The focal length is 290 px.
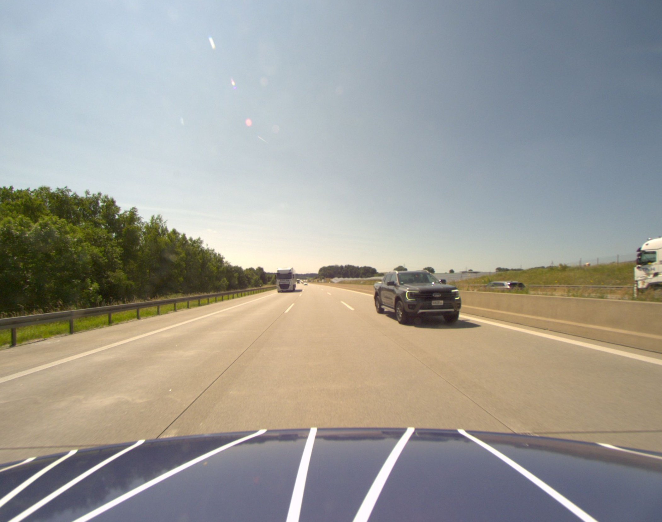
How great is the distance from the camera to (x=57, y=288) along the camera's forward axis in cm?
1583

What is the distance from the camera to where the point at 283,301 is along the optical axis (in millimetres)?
24520

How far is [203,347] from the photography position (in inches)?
290

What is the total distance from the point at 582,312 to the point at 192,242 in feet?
191

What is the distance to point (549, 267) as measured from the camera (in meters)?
43.1

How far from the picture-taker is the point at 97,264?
26.6 meters

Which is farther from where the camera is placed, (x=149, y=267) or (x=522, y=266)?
(x=522, y=266)

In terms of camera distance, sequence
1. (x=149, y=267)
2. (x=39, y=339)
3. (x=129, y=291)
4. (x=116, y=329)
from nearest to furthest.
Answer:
(x=39, y=339) < (x=116, y=329) < (x=129, y=291) < (x=149, y=267)

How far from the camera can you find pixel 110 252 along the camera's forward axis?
92.1ft

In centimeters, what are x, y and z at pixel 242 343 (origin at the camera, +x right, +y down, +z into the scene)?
(-249, 232, 769)

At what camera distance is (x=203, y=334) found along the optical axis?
9.34 m

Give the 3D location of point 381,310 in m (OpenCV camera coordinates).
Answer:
(2.55, 2.63, 15.01)

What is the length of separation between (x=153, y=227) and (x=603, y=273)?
58807mm

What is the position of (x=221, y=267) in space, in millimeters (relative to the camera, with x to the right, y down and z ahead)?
(-28707, 1914, 72765)

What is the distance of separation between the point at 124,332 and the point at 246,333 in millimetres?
4967

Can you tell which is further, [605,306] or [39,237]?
[39,237]

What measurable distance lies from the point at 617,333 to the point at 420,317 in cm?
628

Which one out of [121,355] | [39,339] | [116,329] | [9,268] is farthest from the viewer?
[9,268]

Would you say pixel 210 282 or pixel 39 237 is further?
pixel 210 282

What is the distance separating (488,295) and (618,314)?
5.12 m

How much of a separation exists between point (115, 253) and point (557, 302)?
34.9m

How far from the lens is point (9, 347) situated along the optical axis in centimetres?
774

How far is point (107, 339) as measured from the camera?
878 cm
